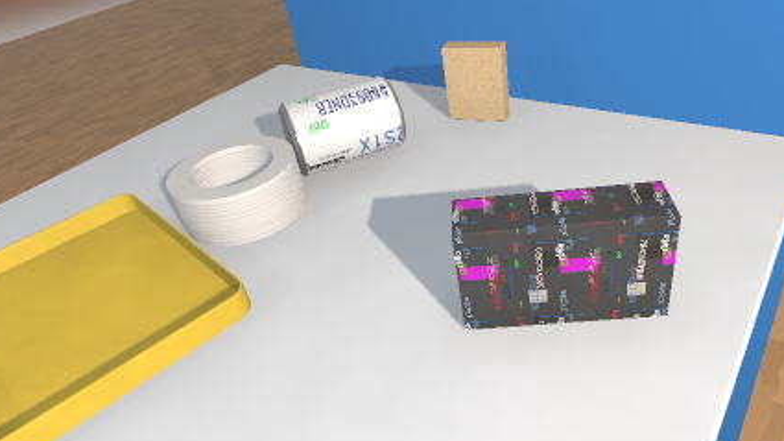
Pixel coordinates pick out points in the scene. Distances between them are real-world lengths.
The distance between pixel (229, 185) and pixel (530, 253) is 13.7 inches.
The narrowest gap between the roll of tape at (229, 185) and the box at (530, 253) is 7.6 inches.
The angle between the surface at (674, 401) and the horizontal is 0 deg.
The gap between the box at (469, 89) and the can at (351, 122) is 2.7 inches.
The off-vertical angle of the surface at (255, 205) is 0 deg.
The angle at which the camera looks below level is 34 deg.
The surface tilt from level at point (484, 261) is 90 deg.
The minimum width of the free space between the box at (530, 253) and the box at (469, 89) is 10.6 inches.
